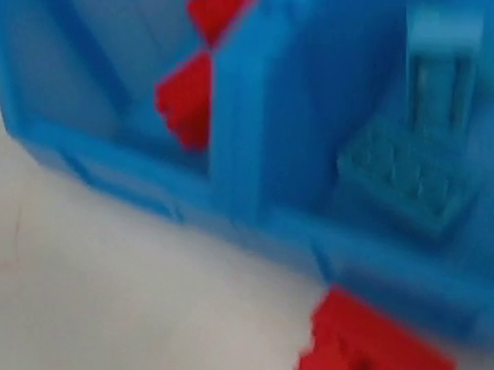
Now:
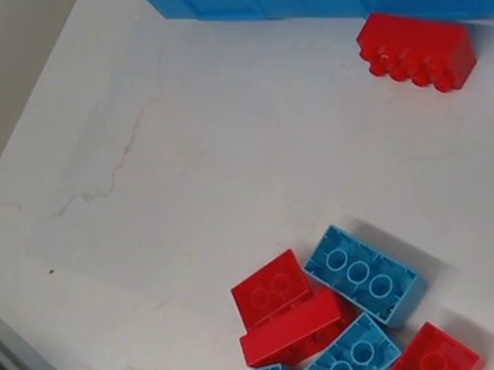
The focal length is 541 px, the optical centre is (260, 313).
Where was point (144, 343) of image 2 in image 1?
out of view
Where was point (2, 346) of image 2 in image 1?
out of view
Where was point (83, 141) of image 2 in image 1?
out of view
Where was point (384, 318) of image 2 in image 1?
out of view
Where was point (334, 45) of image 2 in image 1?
[267, 283]
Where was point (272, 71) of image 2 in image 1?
[178, 288]
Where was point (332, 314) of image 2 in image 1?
out of view
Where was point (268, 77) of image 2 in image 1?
[171, 294]
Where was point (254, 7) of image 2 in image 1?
[170, 210]
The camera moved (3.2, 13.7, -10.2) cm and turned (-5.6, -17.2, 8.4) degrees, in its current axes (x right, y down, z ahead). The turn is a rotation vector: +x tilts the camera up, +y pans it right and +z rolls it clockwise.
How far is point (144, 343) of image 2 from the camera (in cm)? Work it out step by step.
Same point in image 1: out of view, so can't triangulate
Depth: about 40.4 cm
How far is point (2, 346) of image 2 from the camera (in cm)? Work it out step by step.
Same point in image 1: out of view, so can't triangulate
Depth: about 50.9 cm
